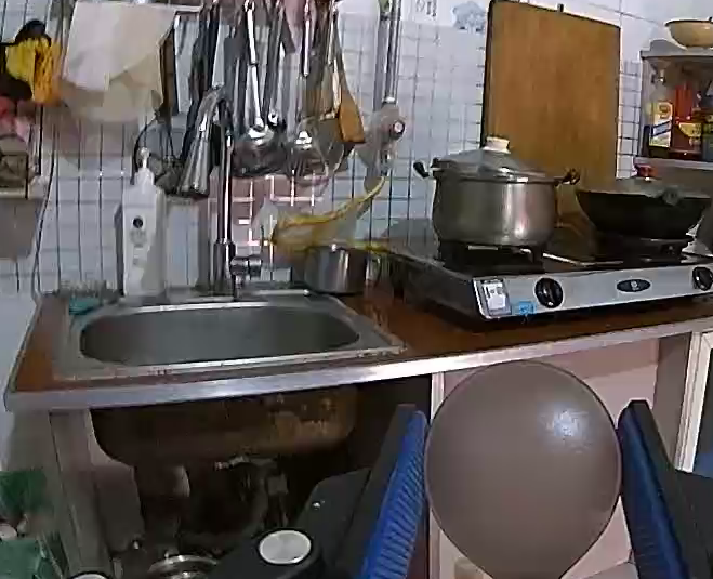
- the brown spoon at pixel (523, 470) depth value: 11.2 centimetres
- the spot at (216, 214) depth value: 135.0 centimetres
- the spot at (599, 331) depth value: 110.3 centimetres
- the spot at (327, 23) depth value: 134.4 centimetres
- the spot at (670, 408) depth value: 125.7 centimetres
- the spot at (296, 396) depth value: 99.4 centimetres
